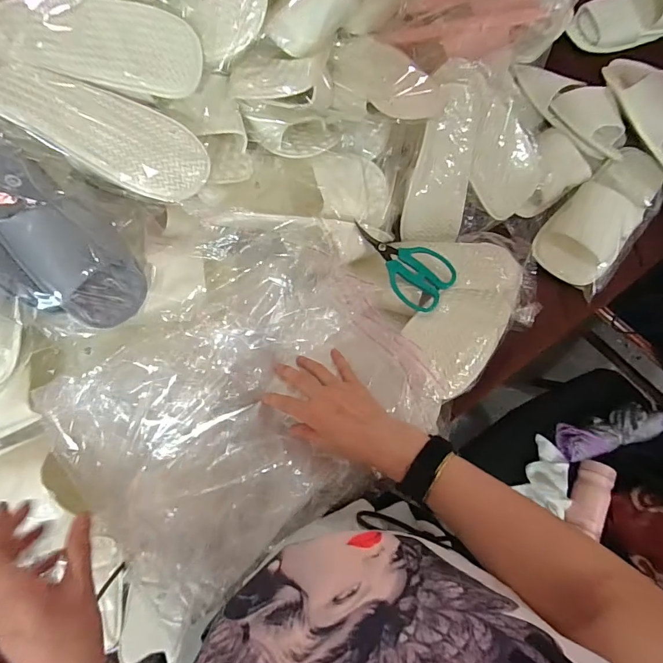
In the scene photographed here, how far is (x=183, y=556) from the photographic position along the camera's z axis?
41.7cm

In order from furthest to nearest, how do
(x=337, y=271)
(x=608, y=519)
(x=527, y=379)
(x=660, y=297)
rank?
1. (x=527, y=379)
2. (x=660, y=297)
3. (x=608, y=519)
4. (x=337, y=271)

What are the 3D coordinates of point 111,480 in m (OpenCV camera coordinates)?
(-0.219, 0.148, 0.401)

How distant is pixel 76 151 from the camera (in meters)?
0.395

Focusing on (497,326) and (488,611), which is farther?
(497,326)

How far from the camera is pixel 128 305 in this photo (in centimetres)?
41.3

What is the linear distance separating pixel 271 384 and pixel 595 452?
731mm

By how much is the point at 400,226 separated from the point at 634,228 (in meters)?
0.362

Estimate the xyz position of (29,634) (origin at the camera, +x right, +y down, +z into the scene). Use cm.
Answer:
(-21.1, 21.2, 28.2)

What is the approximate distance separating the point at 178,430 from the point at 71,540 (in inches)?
5.36

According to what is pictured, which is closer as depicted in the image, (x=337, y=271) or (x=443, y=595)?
(x=443, y=595)

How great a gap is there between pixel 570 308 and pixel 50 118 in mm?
701

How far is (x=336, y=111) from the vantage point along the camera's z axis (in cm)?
54.9

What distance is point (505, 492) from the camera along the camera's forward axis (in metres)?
0.371

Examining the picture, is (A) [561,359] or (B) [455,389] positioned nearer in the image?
(B) [455,389]

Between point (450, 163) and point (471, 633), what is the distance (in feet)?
1.792

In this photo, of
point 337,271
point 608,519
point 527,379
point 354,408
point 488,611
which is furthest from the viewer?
point 527,379

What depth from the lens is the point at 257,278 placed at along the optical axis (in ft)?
1.558

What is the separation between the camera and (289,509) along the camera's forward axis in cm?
43.4

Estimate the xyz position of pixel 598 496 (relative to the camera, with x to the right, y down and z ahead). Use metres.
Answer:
(0.526, 0.324, 0.808)

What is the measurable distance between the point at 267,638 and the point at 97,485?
0.792ft

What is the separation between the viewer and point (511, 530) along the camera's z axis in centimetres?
35.1

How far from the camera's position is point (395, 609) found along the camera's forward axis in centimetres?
23.9
